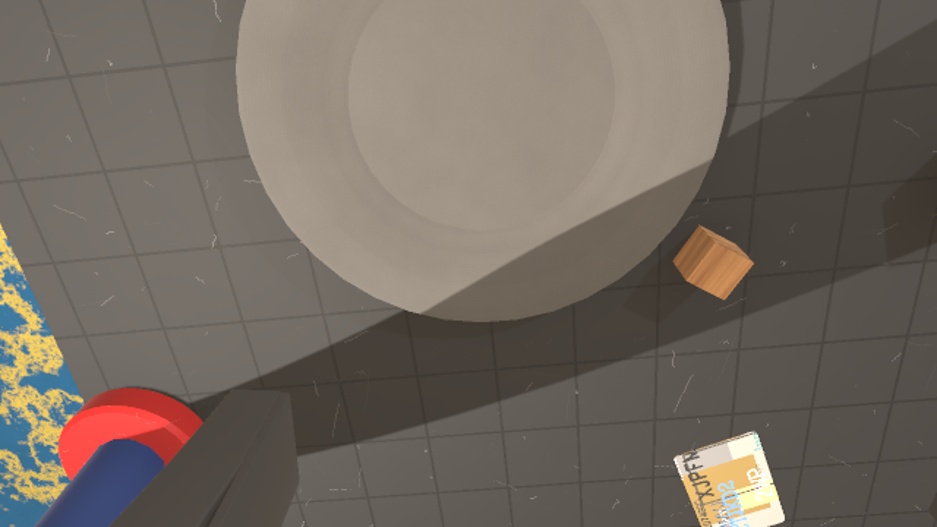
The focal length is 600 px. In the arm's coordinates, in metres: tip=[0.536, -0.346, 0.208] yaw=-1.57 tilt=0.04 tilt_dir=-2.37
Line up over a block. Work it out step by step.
Block: pixel (712, 262)
Where the gripper would land: (524, 140)
Error right in the image: about 0.098 m
Error up in the image: about -0.055 m
Image right, in the arm's axes = (cos(yaw), sin(yaw)) = (cos(-1.57), sin(-1.57)) = (0.001, -1.000)
Image up, in the arm's axes = (-sin(yaw), cos(yaw)) = (1.000, 0.001)
Move = error right * image right + error up * image up = 0.098 * (0.001, -1.000) + (-0.055) * (1.000, 0.001) = (-0.055, -0.098) m
New position = tip + move = (0.536, -0.346) + (-0.055, -0.098) = (0.481, -0.444) m
Length of the move = sqrt((-0.055)^2 + (-0.098)^2) = 0.112 m
Lined up to begin with (within 0.02 m)? 0.112 >= 0.02, so no
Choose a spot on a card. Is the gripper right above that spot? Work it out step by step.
Card: pixel (731, 483)
Where the gripper would land: (524, 140)
Error right in the image: about 0.152 m
Error up in the image: about -0.226 m
Image right, in the arm's axes = (cos(yaw), sin(yaw)) = (cos(-1.57), sin(-1.57)) = (0.001, -1.000)
Image up, in the arm's axes = (-sin(yaw), cos(yaw)) = (1.000, 0.001)
Move = error right * image right + error up * image up = 0.152 * (0.001, -1.000) + (-0.226) * (1.000, 0.001) = (-0.226, -0.152) m
New position = tip + move = (0.536, -0.346) + (-0.226, -0.152) = (0.310, -0.498) m
Length of the move = sqrt((-0.226)^2 + (-0.152)^2) = 0.272 m
Lined up (within 0.02 m)? 0.272 >= 0.02, so no
